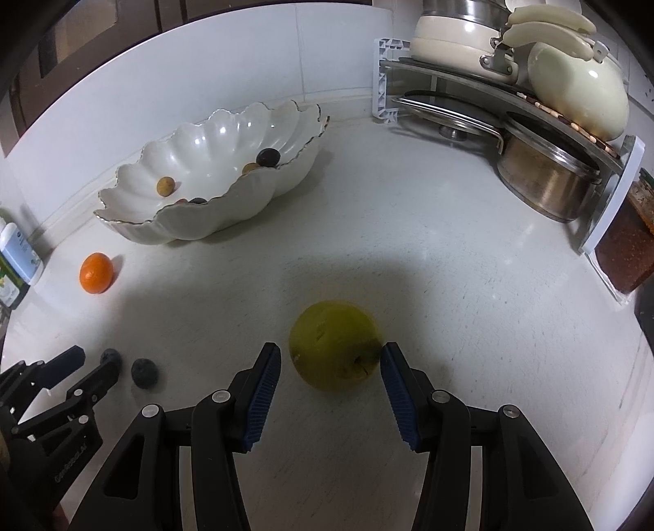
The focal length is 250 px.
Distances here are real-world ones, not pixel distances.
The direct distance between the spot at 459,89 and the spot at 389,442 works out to 23.0 inches.
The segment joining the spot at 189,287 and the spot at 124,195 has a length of 7.1 inches.
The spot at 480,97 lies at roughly 13.1 inches from the camera.
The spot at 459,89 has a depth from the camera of 13.9 inches.
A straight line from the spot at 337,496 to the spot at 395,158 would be 13.8 inches long.
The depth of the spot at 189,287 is 7.4 inches.
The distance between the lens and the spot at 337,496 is 3.9 inches.
